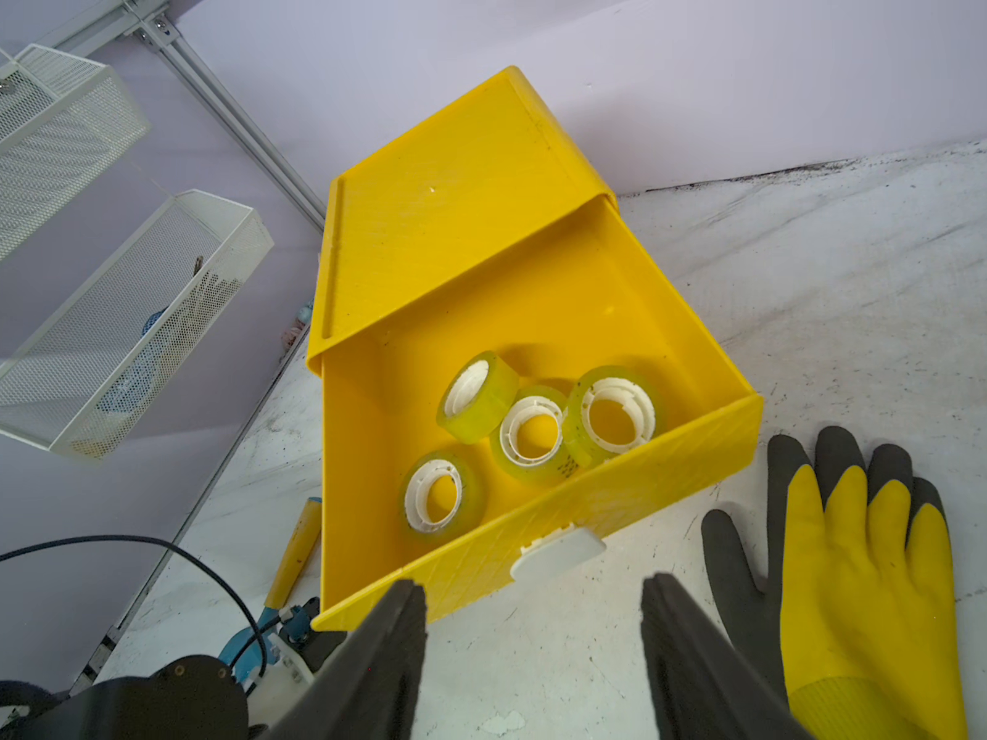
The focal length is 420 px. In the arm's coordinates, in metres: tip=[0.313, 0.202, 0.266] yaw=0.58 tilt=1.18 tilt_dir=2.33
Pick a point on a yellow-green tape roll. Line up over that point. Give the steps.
Yellow-green tape roll: at (480, 394)
Spot straight below the gripper: (677, 682)
Gap right in the picture ≈ -0.052 m
Gap up in the picture ≈ 0.102 m
Picture right, in the arm's axes = (cos(yaw), sin(yaw)) = (cos(0.58), sin(0.58)) = (0.836, 0.548)
Picture up, in the arm's axes = (-sin(yaw), cos(yaw)) = (-0.548, 0.836)
Move = gap right × picture right + gap up × picture up = -0.052 × (0.836, 0.548) + 0.102 × (-0.548, 0.836) = (-0.099, 0.057) m
New position = tip + move = (0.313, 0.202) + (-0.099, 0.057) = (0.214, 0.259) m
Length of the move = √((-0.099)² + 0.057²) = 0.114 m
Lined up before moving (within 0.02 m)? 0.114 ≥ 0.02, so no
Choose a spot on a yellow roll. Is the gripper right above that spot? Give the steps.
Yellow roll: at (607, 383)
Spot straight below the gripper: (677, 682)
Gap right in the picture ≈ 0.011 m (measured in the arm's xy plane; from this camera angle, the point appears left of the landing spot)
Gap up in the picture ≈ 0.099 m
Picture right, in the arm's axes = (cos(yaw), sin(yaw)) = (cos(0.58), sin(0.58)) = (0.836, 0.548)
Picture up, in the arm's axes = (-sin(yaw), cos(yaw)) = (-0.548, 0.836)
Move = gap right × picture right + gap up × picture up = 0.011 × (0.836, 0.548) + 0.099 × (-0.548, 0.836) = (-0.045, 0.089) m
New position = tip + move = (0.313, 0.202) + (-0.045, 0.089) = (0.268, 0.291) m
Length of the move = √((-0.045)² + 0.089²) = 0.100 m
Lined up (within 0.02 m)? 0.100 ≥ 0.02, so no
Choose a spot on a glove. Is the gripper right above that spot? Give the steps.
Glove: at (846, 636)
Spot straight below the gripper: (677, 682)
Gap right in the picture ≈ 0.099 m
Gap up in the picture ≈ 0.016 m
Picture right, in the arm's axes = (cos(yaw), sin(yaw)) = (cos(0.58), sin(0.58)) = (0.836, 0.548)
Picture up, in the arm's axes = (-sin(yaw), cos(yaw)) = (-0.548, 0.836)
Move = gap right × picture right + gap up × picture up = 0.099 × (0.836, 0.548) + 0.016 × (-0.548, 0.836) = (0.074, 0.068) m
New position = tip + move = (0.313, 0.202) + (0.074, 0.068) = (0.387, 0.270) m
Length of the move = √(0.074² + 0.068²) = 0.100 m
Lined up (within 0.02 m)? 0.100 ≥ 0.02, so no
